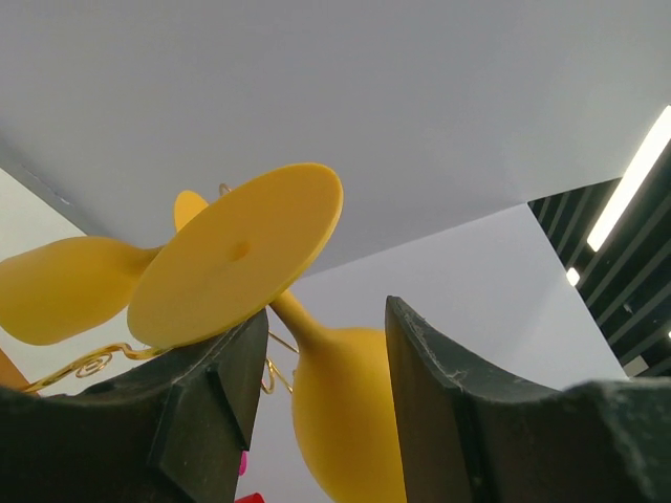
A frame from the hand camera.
From where this photo was taken, how far away is the bowl at (346,418)? A rough figure will do.
approximately 144 mm

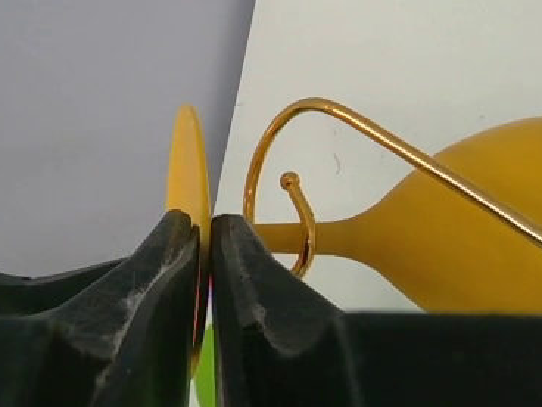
From where this photo was taken, how far away is the spot at pixel (111,87)? A rough figure will do.
approximately 684 mm

